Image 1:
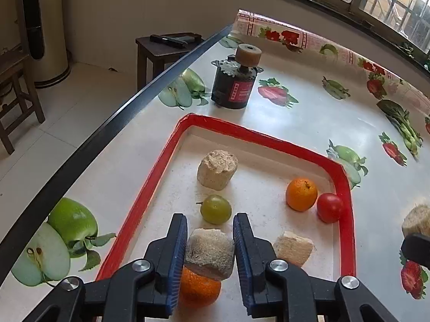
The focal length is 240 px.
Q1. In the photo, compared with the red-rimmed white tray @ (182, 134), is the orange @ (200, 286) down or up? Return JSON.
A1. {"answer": "down"}

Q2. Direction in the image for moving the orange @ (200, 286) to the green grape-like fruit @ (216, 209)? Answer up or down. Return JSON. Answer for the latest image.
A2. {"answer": "up"}

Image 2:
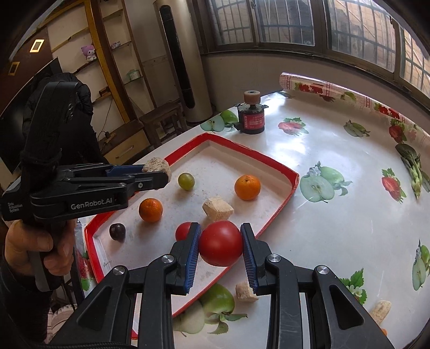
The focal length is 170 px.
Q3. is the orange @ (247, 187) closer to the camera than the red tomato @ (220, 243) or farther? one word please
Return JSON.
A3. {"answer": "farther"}

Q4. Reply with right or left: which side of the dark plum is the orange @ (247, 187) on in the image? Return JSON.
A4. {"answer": "right"}

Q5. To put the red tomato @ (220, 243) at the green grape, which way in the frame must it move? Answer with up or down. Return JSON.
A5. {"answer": "up"}

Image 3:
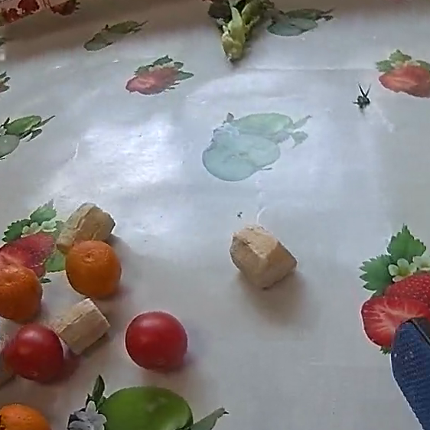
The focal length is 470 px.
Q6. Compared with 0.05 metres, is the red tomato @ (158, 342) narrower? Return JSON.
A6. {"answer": true}

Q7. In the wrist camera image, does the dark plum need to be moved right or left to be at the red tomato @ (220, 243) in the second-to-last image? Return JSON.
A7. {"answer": "right"}

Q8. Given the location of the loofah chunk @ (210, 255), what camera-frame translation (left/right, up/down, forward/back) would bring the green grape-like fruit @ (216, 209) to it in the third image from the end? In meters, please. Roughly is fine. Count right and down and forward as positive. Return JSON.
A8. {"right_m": -0.01, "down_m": 0.00, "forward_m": -0.10}

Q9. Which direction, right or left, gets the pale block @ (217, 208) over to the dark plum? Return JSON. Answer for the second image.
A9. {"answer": "left"}

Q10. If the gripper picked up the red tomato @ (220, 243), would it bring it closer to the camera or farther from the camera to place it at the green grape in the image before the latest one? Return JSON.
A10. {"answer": "farther"}

